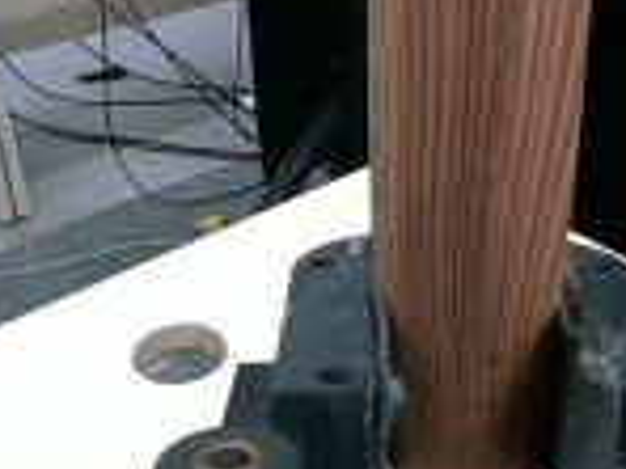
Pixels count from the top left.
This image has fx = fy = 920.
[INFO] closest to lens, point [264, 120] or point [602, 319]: Point [602, 319].
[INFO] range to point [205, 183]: 81.8 inches.
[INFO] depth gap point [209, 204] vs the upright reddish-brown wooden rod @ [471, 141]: 76.3 inches.
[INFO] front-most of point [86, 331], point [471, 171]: Point [471, 171].
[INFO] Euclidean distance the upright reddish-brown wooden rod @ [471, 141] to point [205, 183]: 79.5 inches.
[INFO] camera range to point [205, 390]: 18.5 inches.
